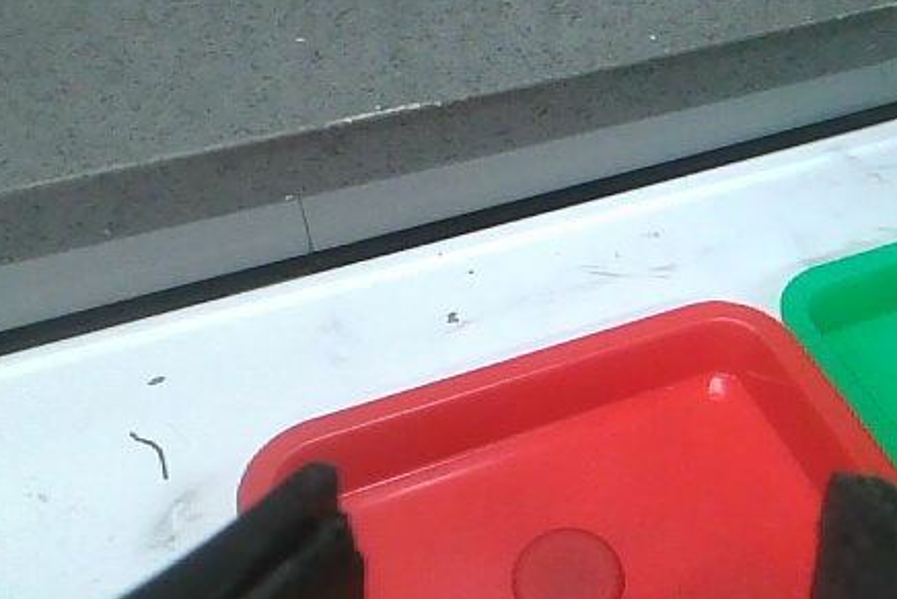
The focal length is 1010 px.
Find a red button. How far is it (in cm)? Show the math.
Position in the image: (568, 579)
Opposite edges: (513, 582), (624, 582)
Size in the image = 624 - 513 = 111 px
Real size: about 3.7 cm
Distance from the camera = focal length * real size / size in the image = 1010 * 3.7 / 111 = 33.7 cm
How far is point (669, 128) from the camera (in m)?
0.60
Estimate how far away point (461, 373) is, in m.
0.51
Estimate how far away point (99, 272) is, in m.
0.51
